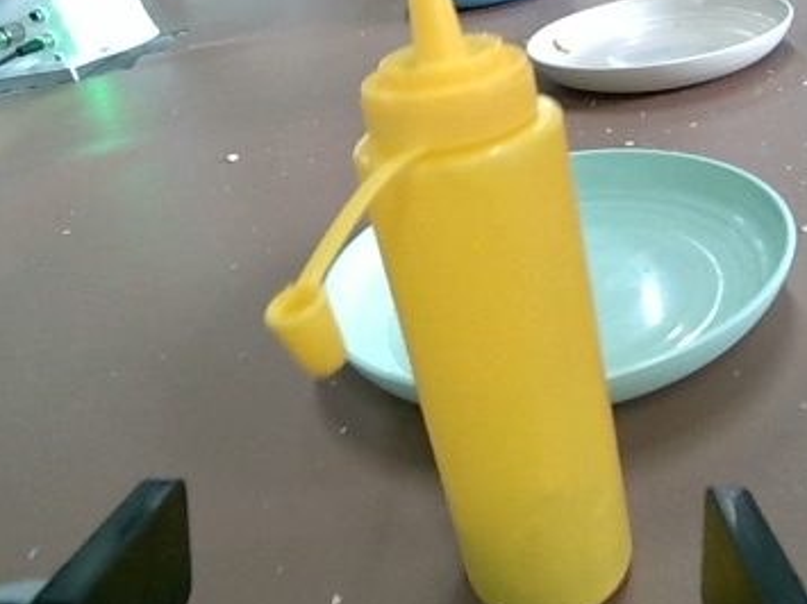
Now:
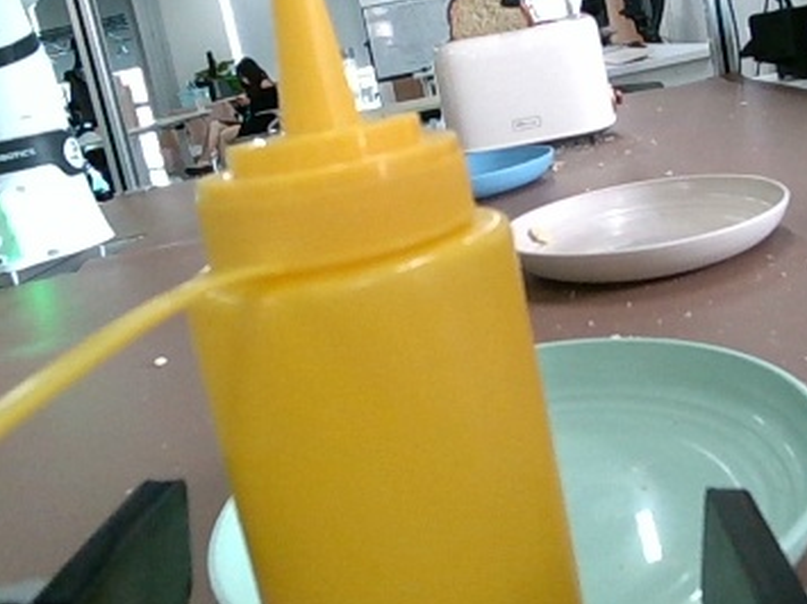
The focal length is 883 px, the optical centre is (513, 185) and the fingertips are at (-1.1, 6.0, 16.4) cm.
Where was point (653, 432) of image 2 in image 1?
[656, 226]
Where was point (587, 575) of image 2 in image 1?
[604, 332]
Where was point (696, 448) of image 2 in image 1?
[689, 240]
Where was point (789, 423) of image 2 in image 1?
[764, 224]
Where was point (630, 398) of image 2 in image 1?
[640, 199]
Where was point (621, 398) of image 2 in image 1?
[632, 199]
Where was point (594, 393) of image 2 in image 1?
[610, 194]
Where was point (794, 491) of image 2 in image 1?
[760, 275]
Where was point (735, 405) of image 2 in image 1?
[723, 207]
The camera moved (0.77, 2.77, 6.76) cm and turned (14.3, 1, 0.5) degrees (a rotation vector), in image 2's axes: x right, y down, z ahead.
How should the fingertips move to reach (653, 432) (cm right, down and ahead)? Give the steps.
Match in image 1: (656, 226)
Lens distortion: small, but the shift is too small to rely on once the turn is undone
Depth by eye ≈ 32.7 cm
Right of the camera = (x − centre x) × depth ÷ focal length = (653 − 513) × 32.7 ÷ 883 = 5.2 cm
Down from the camera = (y − centre y) × depth ÷ focal length = (432 − 185) × 32.7 ÷ 883 = 9.1 cm
Offset = (right, down, depth) − fingertips = (5.2, 9.1, 32.7) − (-1.1, 6.0, 16.4) = (6.3, 3.1, 16.3) cm
If I closed now, would that point be between the fingertips? no
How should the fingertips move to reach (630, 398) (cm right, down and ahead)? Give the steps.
Match in image 1: (640, 199)
Lens distortion: small, but the shift is too small to rely on once the turn is undone
Depth by eye ≈ 35.0 cm
Right of the camera = (x − centre x) × depth ÷ focal length = (630 − 513) × 35.0 ÷ 883 = 4.6 cm
Down from the camera = (y − centre y) × depth ÷ focal length = (398 − 185) × 35.0 ÷ 883 = 8.4 cm
Offset = (right, down, depth) − fingertips = (4.6, 8.4, 35.0) − (-1.1, 6.0, 16.4) = (5.7, 2.4, 18.6) cm
If I closed now, would that point be between the fingertips? no
